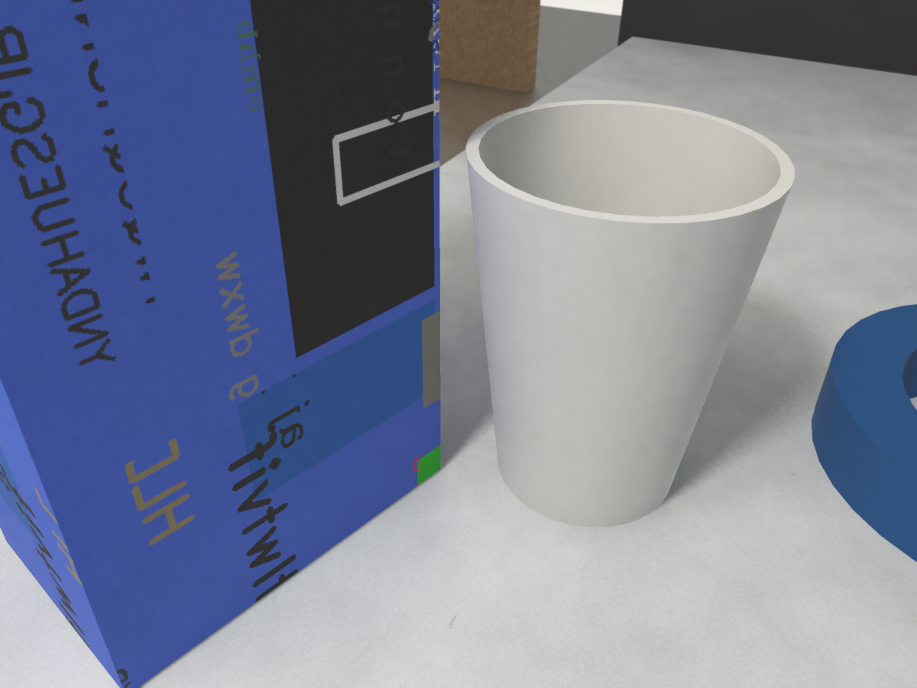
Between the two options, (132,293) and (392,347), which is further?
(392,347)

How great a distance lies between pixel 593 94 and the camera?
537mm

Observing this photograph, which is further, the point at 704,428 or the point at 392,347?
the point at 704,428

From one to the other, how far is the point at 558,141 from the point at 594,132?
0.010 meters

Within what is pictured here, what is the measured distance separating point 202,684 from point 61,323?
0.096m

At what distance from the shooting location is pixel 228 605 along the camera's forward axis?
193 millimetres

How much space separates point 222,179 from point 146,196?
0.048 feet

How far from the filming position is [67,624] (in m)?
0.195

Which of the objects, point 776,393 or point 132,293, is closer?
point 132,293

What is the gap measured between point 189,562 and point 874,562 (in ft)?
0.572

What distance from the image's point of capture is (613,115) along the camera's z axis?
218 millimetres

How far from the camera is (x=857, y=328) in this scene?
0.863 ft

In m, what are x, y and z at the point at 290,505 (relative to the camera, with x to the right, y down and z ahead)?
(-0.041, 0.039, 0.195)

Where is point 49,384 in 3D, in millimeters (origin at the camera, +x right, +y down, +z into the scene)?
(-69, 7, 135)

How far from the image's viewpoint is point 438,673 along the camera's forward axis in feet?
0.610

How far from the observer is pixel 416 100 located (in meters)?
0.172

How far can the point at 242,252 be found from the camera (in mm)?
154

